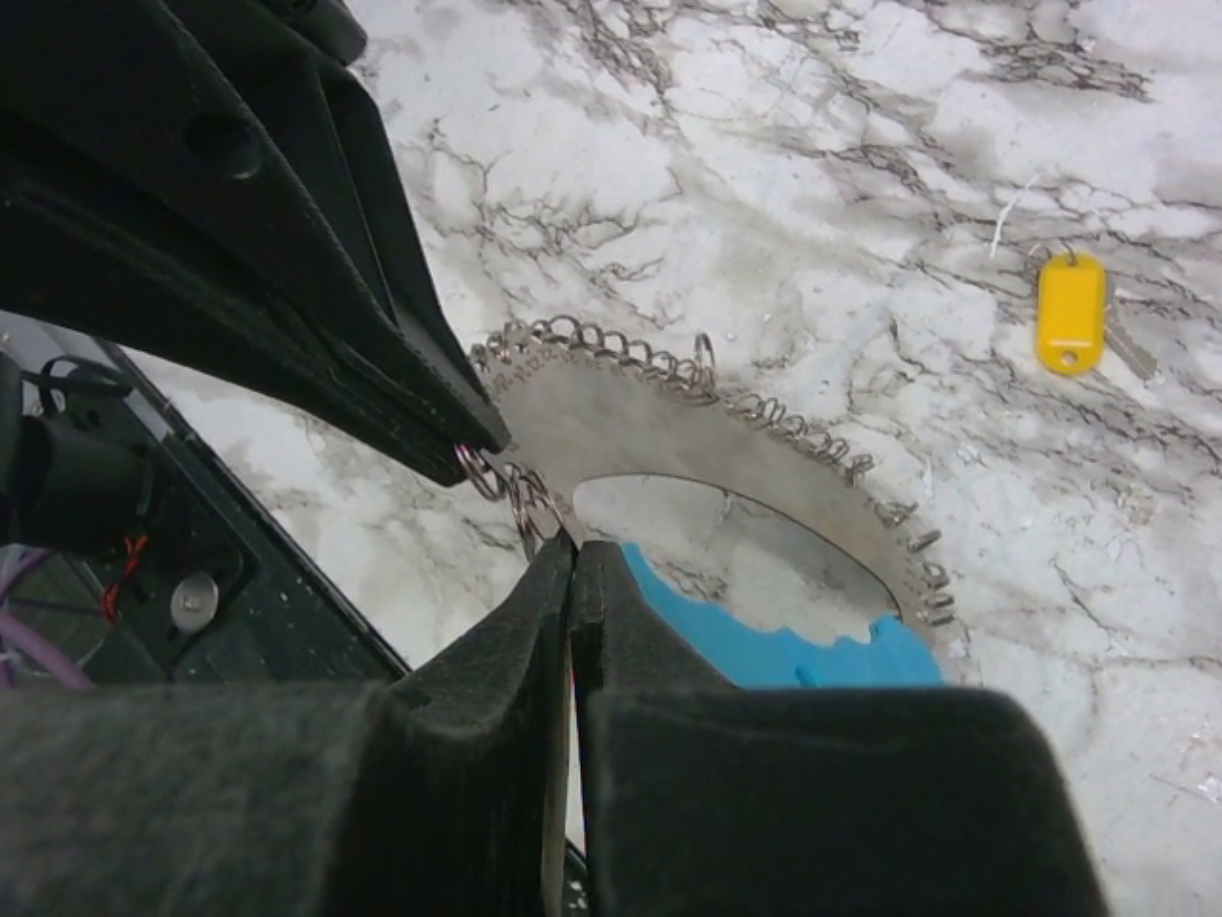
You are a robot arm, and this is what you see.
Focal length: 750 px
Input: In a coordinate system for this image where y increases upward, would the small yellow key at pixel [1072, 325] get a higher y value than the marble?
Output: No
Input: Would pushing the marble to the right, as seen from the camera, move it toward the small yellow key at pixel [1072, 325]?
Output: Yes
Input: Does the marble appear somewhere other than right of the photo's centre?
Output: No
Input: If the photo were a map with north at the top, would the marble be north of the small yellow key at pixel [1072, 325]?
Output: Yes
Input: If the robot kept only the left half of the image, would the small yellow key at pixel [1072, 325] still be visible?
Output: No
